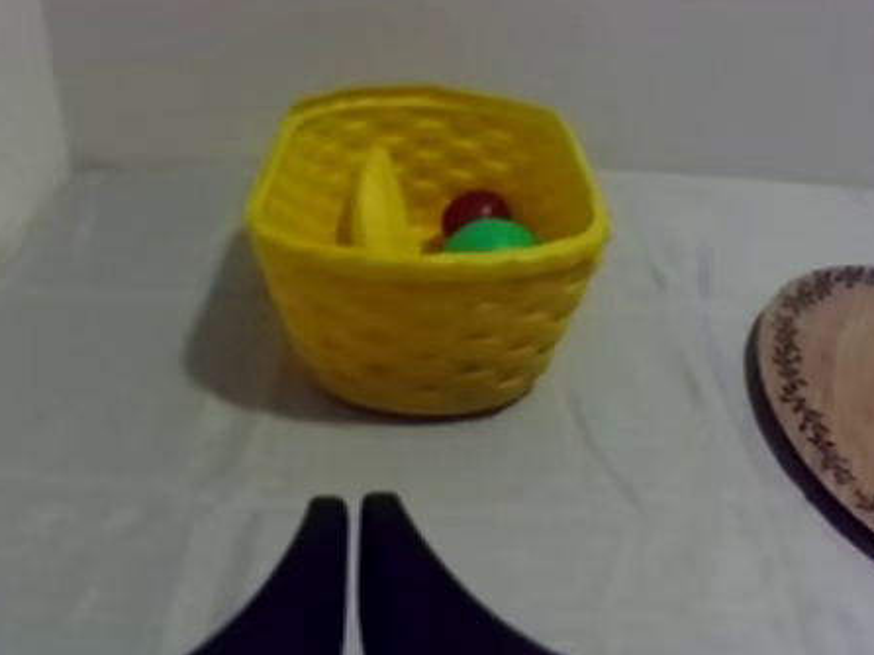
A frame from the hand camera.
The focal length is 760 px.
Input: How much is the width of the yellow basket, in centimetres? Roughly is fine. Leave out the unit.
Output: 17
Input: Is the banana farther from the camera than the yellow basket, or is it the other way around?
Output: banana
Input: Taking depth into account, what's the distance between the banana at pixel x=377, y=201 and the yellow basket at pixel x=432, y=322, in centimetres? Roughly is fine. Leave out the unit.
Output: 19
